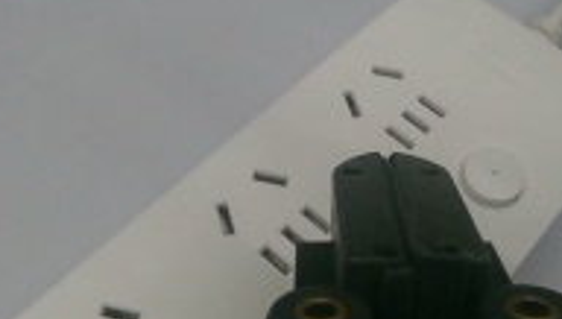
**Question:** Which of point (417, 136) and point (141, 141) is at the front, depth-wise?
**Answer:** Point (417, 136).

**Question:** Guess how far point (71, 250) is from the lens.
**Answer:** About 6.5 inches.

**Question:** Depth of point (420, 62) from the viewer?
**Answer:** About 6.3 inches.

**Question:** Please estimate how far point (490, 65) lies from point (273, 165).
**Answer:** About 2.5 inches.

